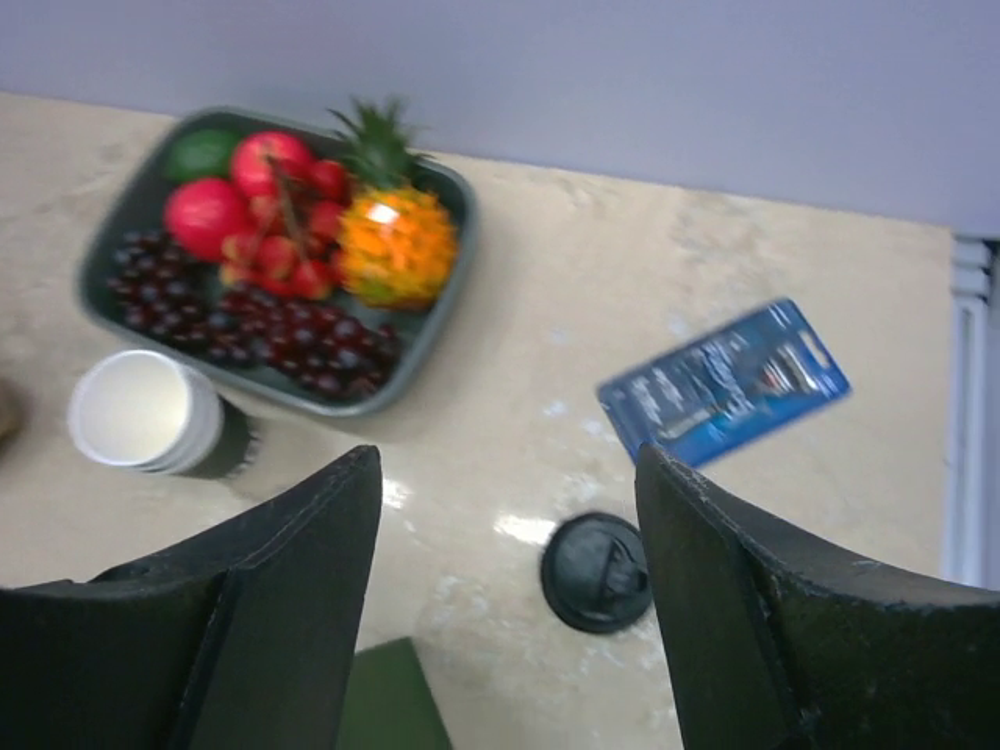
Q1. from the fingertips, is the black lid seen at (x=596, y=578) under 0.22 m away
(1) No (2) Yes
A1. 1

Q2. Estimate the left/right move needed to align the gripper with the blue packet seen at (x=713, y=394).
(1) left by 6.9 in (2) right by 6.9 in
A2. 2

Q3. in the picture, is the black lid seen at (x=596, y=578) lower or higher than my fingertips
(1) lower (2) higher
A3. 1

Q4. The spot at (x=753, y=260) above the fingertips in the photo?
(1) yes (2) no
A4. 1

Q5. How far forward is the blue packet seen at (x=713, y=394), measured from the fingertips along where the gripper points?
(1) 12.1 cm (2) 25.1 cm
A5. 2

